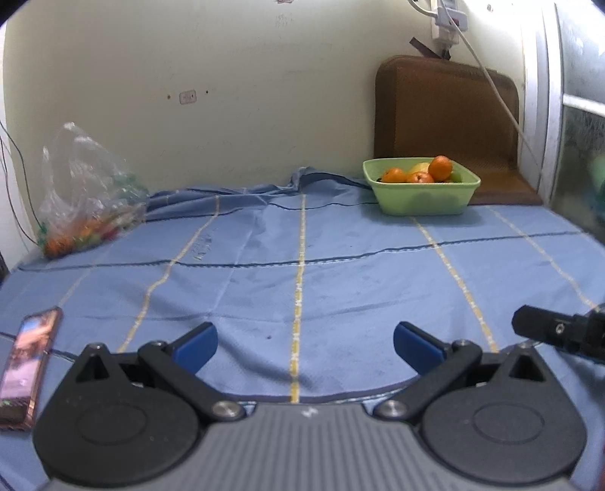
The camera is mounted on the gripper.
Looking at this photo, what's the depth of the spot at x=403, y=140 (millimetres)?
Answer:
488mm
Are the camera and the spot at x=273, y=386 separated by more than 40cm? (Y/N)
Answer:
N
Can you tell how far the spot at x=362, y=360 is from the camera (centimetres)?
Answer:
18.7cm
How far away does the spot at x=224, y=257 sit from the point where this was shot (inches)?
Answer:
12.7in
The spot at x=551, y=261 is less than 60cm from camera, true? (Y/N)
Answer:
Y
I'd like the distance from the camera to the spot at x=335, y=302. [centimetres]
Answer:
24.0cm
